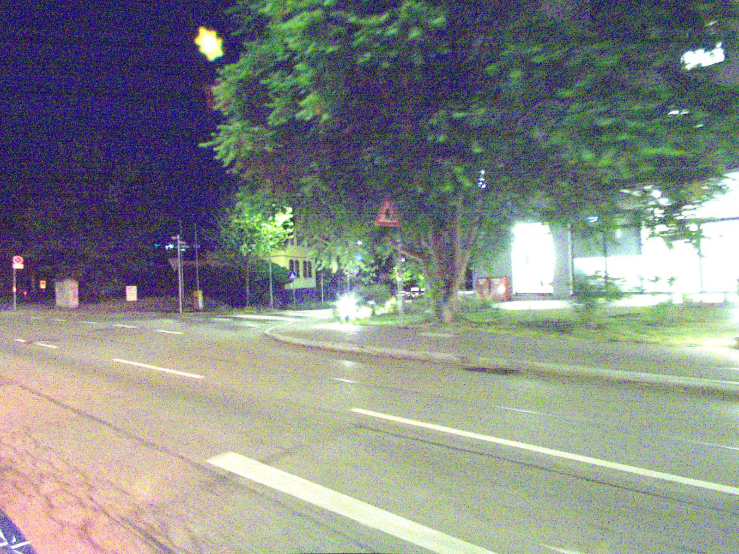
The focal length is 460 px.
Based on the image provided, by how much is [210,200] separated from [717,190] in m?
27.1

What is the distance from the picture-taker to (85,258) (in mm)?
26478

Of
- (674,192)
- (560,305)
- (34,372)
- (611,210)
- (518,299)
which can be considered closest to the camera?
(34,372)

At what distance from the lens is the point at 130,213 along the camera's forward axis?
1125 inches

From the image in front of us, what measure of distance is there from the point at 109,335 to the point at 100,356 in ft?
15.5

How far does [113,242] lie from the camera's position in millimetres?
26998

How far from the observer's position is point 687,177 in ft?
34.8

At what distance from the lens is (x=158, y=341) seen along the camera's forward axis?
11821mm

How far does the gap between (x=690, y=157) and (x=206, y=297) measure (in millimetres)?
35851

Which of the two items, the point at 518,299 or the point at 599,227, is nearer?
the point at 599,227

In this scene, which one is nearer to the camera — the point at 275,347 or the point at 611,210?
the point at 275,347

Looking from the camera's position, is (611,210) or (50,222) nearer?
(611,210)

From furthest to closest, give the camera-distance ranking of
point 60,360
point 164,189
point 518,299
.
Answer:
1. point 164,189
2. point 518,299
3. point 60,360

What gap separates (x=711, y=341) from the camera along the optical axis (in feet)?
27.9

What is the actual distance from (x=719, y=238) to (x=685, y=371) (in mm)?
4540

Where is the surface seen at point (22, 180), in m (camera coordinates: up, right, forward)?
(7.57, -27.88, 35.78)

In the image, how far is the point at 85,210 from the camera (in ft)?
87.8

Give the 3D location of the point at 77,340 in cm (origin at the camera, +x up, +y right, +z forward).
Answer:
(-168, -795, 1220)

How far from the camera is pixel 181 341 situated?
38.9 ft

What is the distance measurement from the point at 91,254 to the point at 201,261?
18018 mm

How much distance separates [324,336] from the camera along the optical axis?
36.0ft

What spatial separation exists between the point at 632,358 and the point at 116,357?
30.8ft

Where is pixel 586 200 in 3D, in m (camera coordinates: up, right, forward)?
(1.79, 5.19, 11.30)
